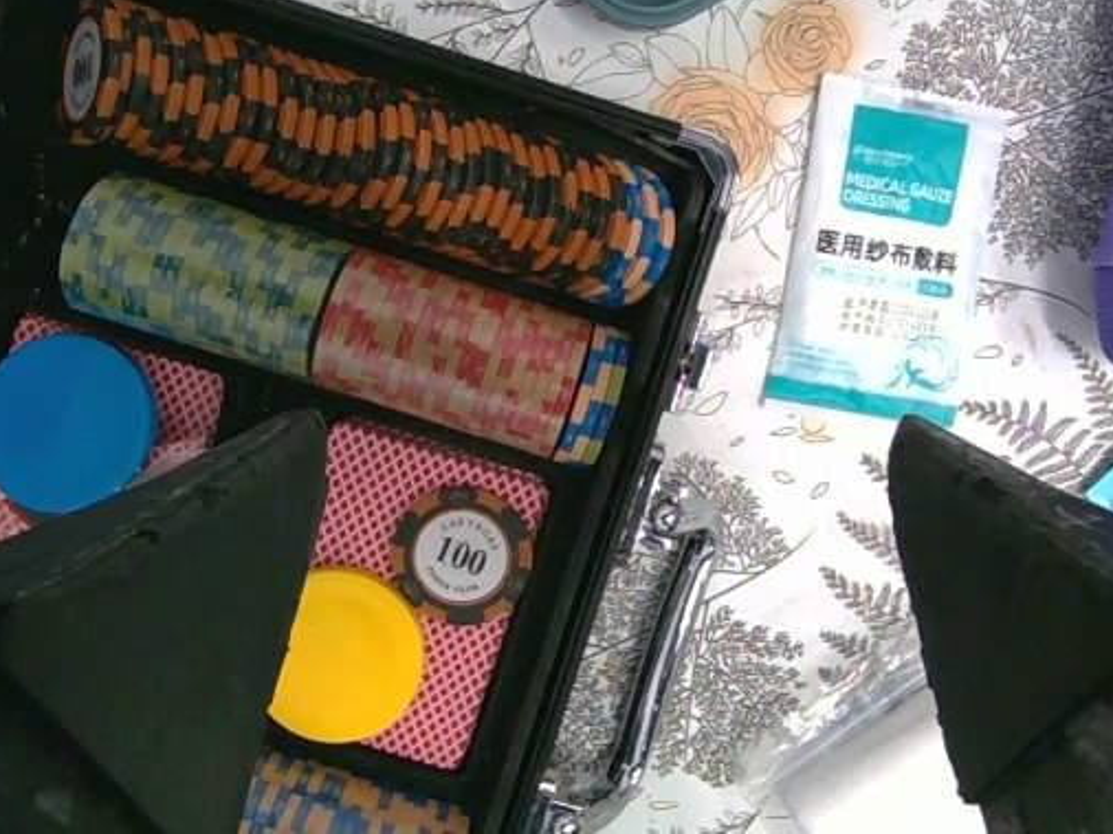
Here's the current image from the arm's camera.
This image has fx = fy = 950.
Q: Does the gauze sachet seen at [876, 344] stay within the width that fits between gripper fingers opened to 7.8 cm?
A) Yes
B) No
A: A)
Q: Left or right: in which direction does the gauze sachet need to move to be horizontally centred, with the camera kept still?
A) right
B) left
A: B)
